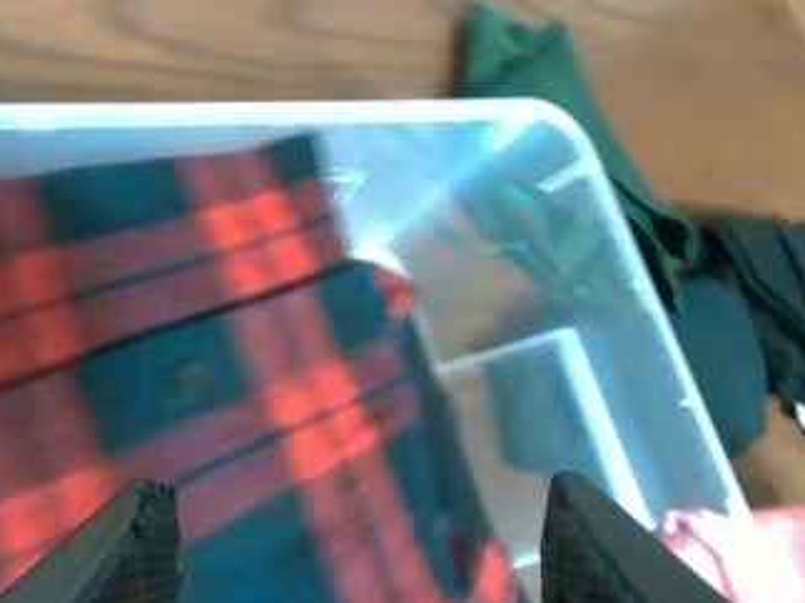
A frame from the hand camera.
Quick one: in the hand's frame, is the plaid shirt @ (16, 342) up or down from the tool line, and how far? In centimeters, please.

4.5 cm down

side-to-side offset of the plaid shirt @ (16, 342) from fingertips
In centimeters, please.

8.2 cm to the left

